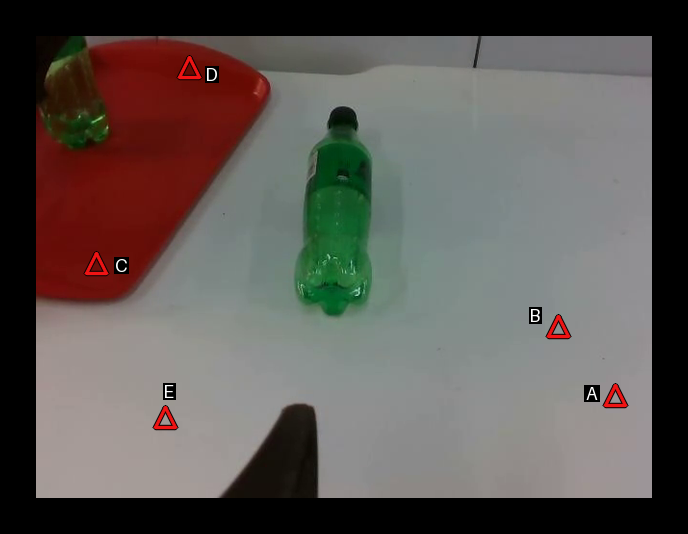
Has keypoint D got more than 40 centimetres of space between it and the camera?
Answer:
yes
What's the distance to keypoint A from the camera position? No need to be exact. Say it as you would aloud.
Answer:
forty-three centimetres
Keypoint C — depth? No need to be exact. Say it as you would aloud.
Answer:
fifty-two centimetres
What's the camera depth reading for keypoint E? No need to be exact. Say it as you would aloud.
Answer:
forty-three centimetres
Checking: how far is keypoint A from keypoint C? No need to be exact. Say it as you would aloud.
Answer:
forty-four centimetres
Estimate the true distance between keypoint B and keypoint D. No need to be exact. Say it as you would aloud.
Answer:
fifty-one centimetres
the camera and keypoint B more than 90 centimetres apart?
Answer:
no
